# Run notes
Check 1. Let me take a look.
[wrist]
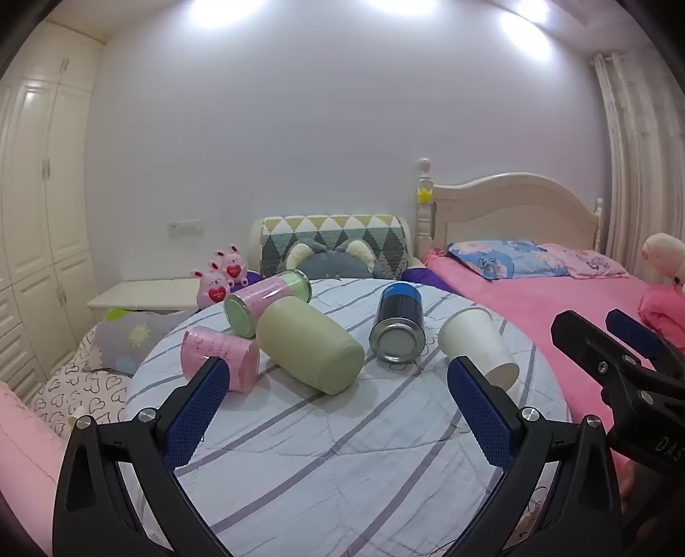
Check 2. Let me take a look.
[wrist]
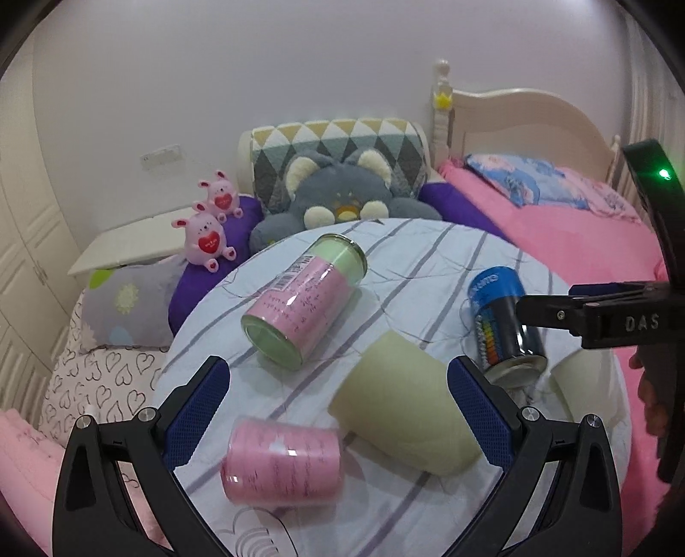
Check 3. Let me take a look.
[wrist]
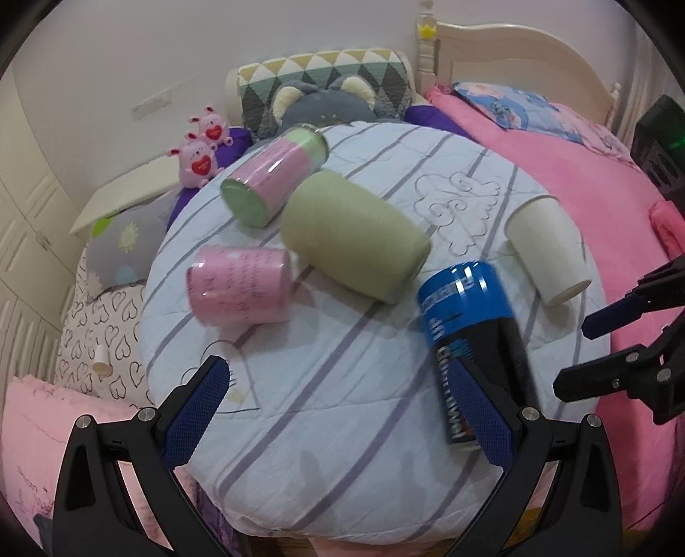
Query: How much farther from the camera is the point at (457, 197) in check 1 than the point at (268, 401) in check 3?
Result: 1.099 m
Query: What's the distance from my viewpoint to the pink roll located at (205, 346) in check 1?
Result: 0.232 m
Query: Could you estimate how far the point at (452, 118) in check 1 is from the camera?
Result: 1.138 m
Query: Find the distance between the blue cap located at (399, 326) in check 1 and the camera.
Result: 0.283 m
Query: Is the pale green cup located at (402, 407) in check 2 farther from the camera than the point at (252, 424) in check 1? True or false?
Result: false
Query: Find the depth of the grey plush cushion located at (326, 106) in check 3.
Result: 0.747 m
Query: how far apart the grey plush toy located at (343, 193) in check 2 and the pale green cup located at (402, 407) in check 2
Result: 0.772 m
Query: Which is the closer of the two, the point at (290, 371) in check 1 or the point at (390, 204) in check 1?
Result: the point at (290, 371) in check 1
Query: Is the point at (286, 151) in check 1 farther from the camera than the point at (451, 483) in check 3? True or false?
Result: true
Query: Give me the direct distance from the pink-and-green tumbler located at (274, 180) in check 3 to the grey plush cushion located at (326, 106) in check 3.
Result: 0.700 m
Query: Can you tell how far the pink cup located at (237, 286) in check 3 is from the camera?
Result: 0.171 m
